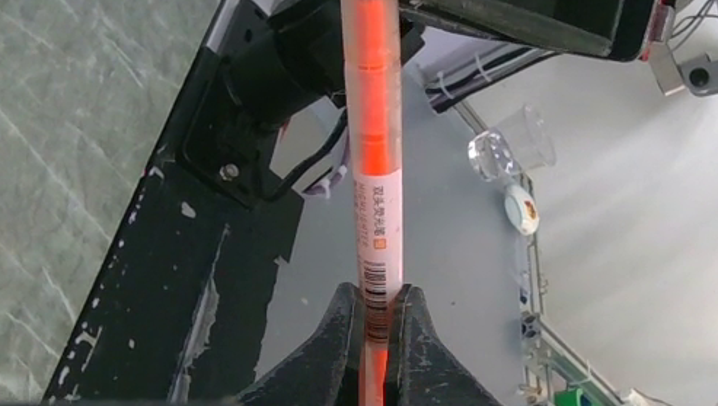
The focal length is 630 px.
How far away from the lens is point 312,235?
1.683ft

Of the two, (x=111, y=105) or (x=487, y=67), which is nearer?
(x=111, y=105)

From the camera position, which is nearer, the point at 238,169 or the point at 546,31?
the point at 546,31

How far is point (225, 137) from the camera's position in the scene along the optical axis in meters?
0.46

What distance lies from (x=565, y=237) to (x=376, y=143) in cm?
139.7

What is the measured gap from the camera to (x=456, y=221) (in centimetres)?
73.9

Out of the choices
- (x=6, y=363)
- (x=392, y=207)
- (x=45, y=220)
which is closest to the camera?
(x=392, y=207)

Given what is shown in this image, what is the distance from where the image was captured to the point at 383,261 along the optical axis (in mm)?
128

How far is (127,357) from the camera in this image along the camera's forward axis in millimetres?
352

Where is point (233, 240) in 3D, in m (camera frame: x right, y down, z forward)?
(-0.085, 0.027, 0.444)

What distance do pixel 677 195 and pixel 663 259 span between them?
260 millimetres

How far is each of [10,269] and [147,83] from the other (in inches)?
6.58

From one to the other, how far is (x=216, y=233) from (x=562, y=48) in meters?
0.33

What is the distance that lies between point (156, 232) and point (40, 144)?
0.264 feet

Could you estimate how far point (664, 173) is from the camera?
1.22 meters

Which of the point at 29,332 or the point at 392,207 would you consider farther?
the point at 29,332

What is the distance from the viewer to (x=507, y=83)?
1006 millimetres

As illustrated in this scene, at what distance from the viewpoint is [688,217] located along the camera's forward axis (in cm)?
132.9

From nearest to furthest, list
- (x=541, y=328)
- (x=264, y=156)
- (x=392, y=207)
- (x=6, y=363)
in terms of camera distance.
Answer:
(x=392, y=207) < (x=6, y=363) < (x=264, y=156) < (x=541, y=328)

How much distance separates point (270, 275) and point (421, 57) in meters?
0.46

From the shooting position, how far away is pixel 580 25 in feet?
0.50

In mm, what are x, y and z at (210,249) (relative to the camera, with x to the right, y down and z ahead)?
(-98, 31, 428)

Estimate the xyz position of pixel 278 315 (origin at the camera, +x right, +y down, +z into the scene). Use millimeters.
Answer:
(-55, 80, 450)
